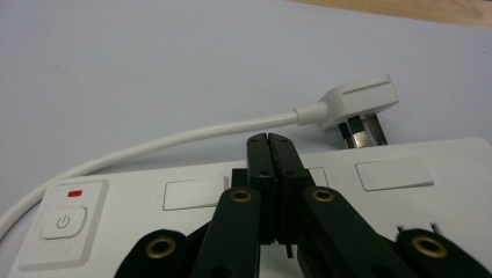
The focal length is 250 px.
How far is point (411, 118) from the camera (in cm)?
15.8
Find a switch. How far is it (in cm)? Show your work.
Position in the image: (64, 222)
Endpoints: (44, 225), (84, 221)
Apparent span = √((84 − 44)² + (225 − 221)²) = 40 px
Actual span ≈ 1.8 cm
Distance = focal length × actual span / apparent span = 250 × 1.8 / 40 = 11.2 cm
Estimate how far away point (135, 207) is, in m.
0.112
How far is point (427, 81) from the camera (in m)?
0.175
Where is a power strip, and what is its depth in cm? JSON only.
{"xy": [414, 185], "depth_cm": 10.6}
